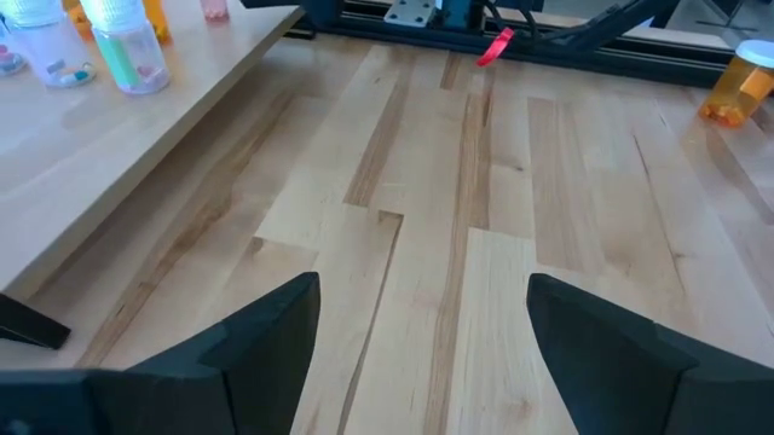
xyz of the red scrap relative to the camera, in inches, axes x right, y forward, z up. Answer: (4.5, 16.7, 7.4)
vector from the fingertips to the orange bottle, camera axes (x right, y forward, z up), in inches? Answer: (12.0, 9.6, 5.6)
